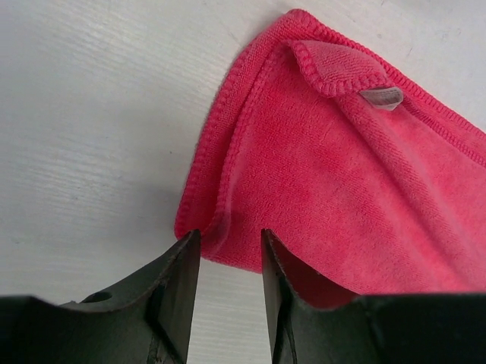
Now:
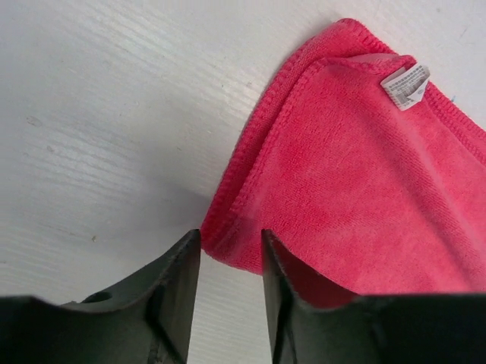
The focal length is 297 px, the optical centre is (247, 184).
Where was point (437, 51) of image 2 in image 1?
hidden
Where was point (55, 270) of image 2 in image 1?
hidden
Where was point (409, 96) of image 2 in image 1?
moved
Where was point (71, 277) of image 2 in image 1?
hidden
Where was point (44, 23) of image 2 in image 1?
out of view
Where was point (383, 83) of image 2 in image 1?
moved
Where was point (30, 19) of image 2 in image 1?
out of view
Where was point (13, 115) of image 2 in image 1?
out of view
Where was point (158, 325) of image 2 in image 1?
on the gripper
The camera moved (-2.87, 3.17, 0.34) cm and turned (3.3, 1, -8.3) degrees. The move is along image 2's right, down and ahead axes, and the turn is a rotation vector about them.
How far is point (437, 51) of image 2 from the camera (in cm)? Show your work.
Same point in image 1: hidden, so can't triangulate
Depth ≈ 16.8 cm
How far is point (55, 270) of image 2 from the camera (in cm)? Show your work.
Same point in image 1: hidden, so can't triangulate
Depth ≈ 14.7 cm
